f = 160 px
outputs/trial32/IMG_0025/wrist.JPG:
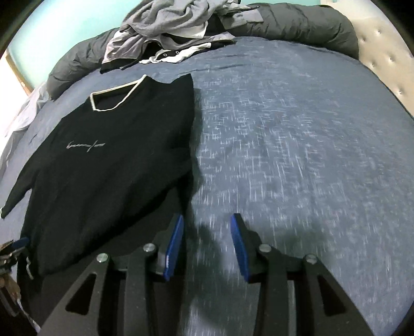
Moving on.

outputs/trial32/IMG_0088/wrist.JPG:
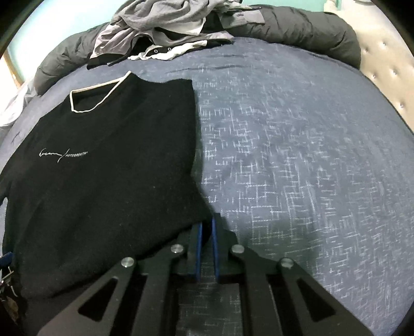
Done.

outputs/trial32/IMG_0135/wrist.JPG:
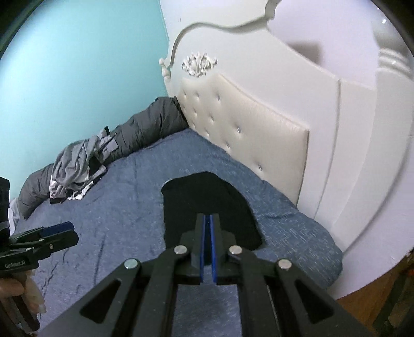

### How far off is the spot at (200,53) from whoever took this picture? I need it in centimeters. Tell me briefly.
Close to 46.0 centimeters.

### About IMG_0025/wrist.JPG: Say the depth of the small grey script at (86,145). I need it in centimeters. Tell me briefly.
That's 21.9 centimeters.

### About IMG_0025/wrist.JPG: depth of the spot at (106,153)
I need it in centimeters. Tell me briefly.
It's about 20.3 centimeters away.

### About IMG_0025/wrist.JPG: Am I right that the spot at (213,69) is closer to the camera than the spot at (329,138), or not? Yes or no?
no

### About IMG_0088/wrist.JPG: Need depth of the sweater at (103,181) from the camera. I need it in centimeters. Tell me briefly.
About 13.2 centimeters.

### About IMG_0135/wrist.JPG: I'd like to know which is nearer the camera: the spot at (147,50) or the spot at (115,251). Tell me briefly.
The spot at (115,251) is nearer.

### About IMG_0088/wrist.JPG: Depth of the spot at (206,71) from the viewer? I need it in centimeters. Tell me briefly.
Around 25.8 centimeters.

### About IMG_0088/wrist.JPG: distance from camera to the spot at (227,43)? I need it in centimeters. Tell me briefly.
Maybe 37.5 centimeters.

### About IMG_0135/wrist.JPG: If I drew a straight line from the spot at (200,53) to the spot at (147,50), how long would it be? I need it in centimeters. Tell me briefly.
Approximately 81.7 centimeters.

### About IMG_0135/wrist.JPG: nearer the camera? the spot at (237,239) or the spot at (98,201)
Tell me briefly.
Pretty sure it's the spot at (237,239).

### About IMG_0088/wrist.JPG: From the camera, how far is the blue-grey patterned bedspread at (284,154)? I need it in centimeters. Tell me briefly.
It's 15.2 centimeters away.

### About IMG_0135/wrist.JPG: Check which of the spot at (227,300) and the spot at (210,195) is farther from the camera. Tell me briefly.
the spot at (210,195)

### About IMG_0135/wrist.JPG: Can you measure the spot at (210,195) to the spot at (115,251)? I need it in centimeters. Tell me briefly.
My estimate is 36.1 centimeters.

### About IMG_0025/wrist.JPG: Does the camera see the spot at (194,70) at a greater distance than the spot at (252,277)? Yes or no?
yes

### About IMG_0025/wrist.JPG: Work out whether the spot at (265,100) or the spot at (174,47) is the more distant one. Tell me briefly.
The spot at (174,47) is farther.

